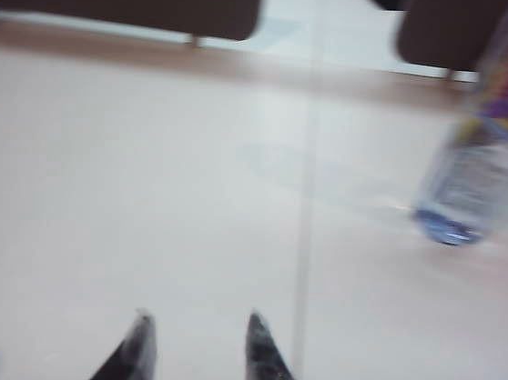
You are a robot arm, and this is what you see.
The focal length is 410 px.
Depth-wise, along the approach, the bottle at (472, 172) lies in front of the fingers by 21.5 cm.
Relative to the jaws, the side-to-side position of the bottle at (472, 172) is 18.6 cm right.
